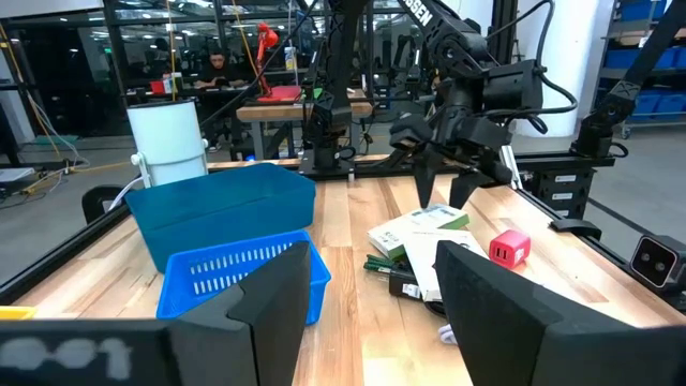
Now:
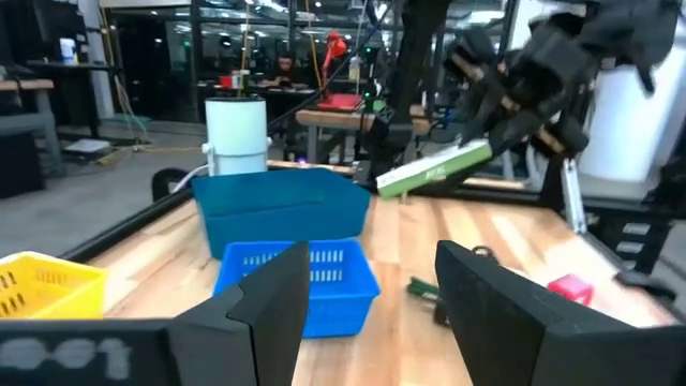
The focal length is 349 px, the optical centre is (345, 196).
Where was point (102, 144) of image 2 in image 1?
[25, 171]
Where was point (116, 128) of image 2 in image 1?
[39, 151]
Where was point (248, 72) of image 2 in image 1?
[180, 74]
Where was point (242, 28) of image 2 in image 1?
[167, 28]
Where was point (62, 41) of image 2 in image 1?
out of view
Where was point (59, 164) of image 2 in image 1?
out of view
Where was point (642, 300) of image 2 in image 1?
[575, 242]
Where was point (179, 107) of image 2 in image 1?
[110, 120]
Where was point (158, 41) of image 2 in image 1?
[73, 51]
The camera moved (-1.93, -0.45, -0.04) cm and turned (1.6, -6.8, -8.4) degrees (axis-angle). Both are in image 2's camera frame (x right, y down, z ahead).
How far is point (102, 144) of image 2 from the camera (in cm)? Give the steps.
Match in image 1: (25, 171)
Lens distortion: small
Without the rotation = (25, 171) rotated by (-1.6, 6.8, 8.4) degrees = (100, 143)
Shift in x = 100 - 102 = -2 px, too small to triangulate
Estimated depth ≈ 383.3 cm
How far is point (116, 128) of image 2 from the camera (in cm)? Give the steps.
Match in image 1: (39, 151)
Lens distortion: small
Without the rotation = (39, 151) rotated by (-1.6, 6.8, 8.4) degrees = (115, 127)
Shift in x = 115 - 116 = -1 px, too small to triangulate
Estimated depth ≈ 457.9 cm
